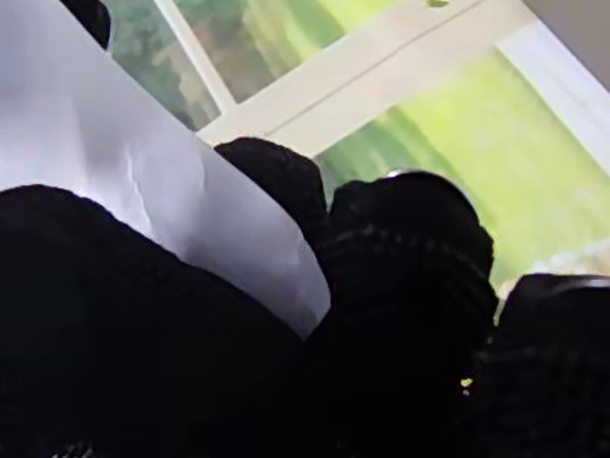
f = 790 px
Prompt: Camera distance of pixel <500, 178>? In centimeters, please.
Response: 49.6 cm

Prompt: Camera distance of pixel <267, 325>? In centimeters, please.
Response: 9.3 cm

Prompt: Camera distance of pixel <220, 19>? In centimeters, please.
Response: 62.7 cm

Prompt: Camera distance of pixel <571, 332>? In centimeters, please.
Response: 7.6 cm

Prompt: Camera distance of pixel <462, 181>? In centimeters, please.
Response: 50.0 cm

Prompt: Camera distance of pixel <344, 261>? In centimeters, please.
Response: 10.2 cm

